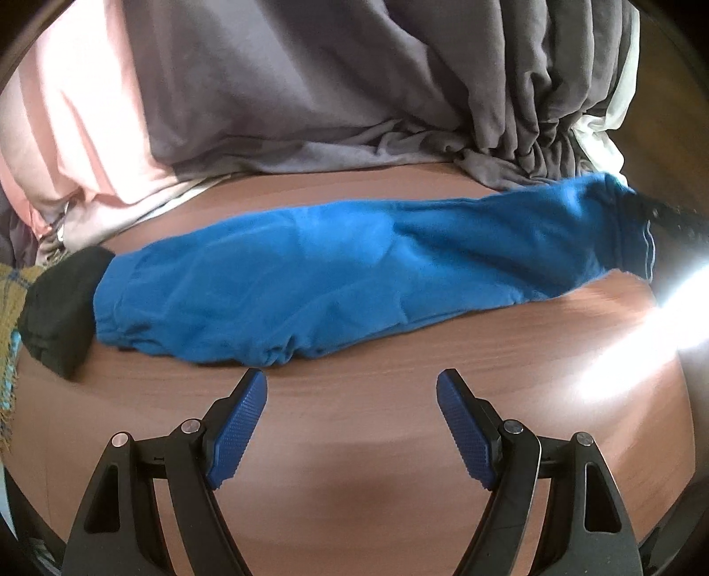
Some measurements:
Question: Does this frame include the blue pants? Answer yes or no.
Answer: yes

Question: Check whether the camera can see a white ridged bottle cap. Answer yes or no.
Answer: no

